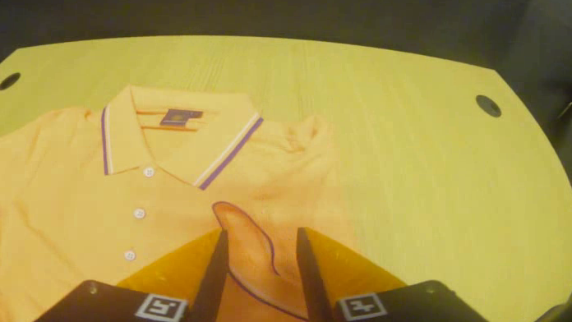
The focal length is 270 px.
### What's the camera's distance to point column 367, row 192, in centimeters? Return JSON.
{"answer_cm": 22.9}

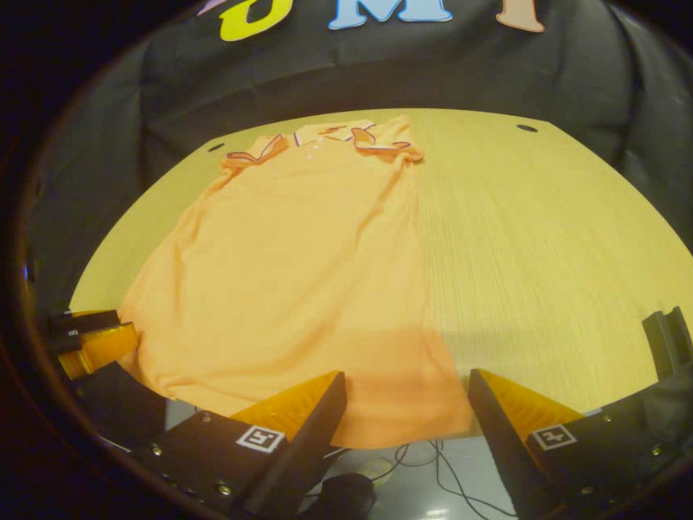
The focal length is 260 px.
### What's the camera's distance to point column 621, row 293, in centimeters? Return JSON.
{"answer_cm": 13.2}

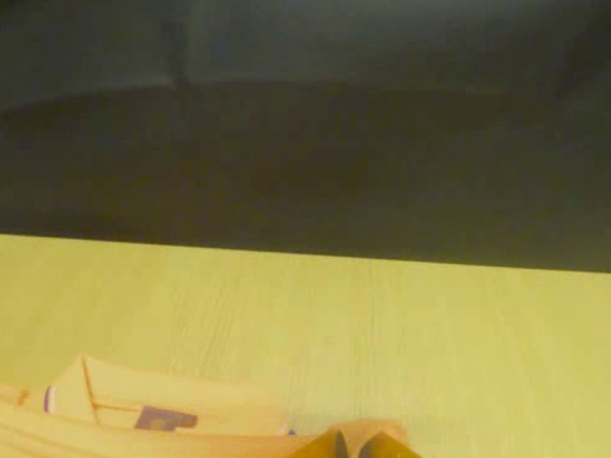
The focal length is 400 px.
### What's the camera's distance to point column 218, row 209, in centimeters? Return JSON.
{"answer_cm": 38.4}

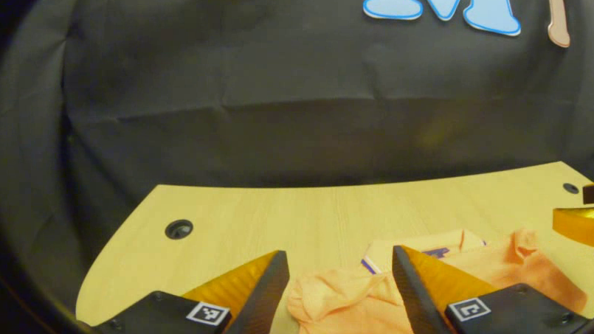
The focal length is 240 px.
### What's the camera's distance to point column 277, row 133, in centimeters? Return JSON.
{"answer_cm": 49.2}

